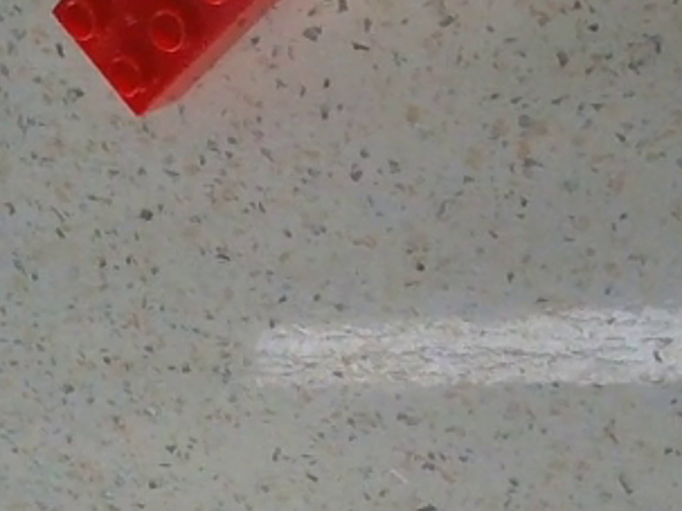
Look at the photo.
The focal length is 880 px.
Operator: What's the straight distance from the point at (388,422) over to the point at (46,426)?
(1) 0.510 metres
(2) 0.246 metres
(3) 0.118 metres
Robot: (3)
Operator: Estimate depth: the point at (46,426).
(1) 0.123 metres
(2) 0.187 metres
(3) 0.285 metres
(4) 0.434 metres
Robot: (3)
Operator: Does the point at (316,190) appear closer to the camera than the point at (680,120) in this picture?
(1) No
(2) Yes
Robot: (1)
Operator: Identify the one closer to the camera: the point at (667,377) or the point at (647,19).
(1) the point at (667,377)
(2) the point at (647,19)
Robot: (2)
